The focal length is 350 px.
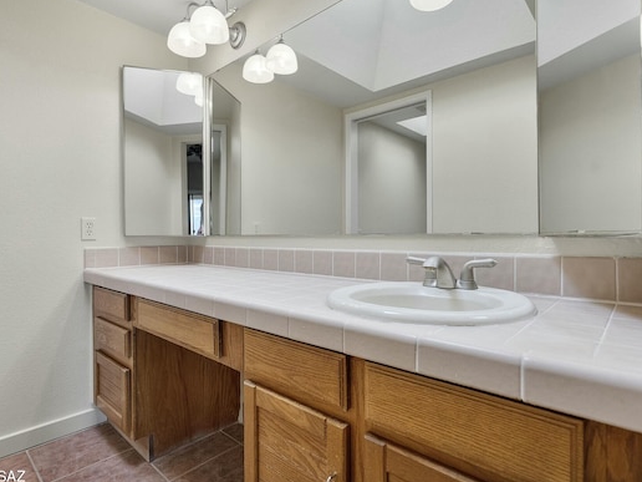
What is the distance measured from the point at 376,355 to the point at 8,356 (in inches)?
67.5

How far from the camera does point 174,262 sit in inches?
82.2

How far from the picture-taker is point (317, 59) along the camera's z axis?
1.46m

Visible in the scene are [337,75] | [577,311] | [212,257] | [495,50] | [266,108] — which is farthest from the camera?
[212,257]

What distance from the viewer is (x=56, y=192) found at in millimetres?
1619

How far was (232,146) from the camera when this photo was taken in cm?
185

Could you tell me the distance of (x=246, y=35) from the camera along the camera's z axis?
5.71ft

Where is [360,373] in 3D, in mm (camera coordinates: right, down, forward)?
(75, 253, 685)

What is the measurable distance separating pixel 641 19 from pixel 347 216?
3.06 feet

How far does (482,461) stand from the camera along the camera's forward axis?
21.0 inches

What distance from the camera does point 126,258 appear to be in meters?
1.87

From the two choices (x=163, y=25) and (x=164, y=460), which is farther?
(x=163, y=25)

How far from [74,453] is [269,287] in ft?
4.06

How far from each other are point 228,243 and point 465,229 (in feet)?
4.16

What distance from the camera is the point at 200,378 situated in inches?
65.5

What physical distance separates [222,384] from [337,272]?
35.0 inches

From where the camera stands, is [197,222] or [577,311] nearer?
[577,311]

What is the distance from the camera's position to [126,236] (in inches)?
73.4

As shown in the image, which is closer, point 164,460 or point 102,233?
point 164,460

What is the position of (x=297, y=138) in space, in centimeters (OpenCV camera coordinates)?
(-10, -45, 153)

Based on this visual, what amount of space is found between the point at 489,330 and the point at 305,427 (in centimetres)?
43

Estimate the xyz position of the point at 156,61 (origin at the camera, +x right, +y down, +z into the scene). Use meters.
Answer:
(-0.93, -1.01, 1.95)

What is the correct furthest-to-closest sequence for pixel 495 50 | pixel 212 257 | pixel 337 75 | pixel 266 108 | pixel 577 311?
1. pixel 212 257
2. pixel 266 108
3. pixel 337 75
4. pixel 495 50
5. pixel 577 311
